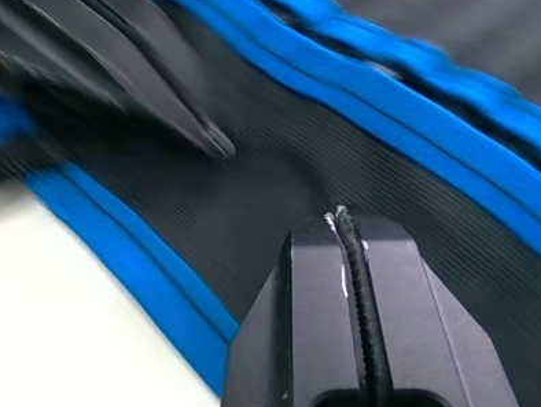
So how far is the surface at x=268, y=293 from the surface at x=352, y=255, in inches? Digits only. 0.5
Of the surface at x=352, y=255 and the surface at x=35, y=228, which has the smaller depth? surface at x=352, y=255
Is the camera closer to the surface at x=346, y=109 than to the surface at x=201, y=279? No.
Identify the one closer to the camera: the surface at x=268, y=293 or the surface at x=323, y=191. surface at x=268, y=293
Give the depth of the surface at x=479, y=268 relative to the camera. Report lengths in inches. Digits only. 3.9
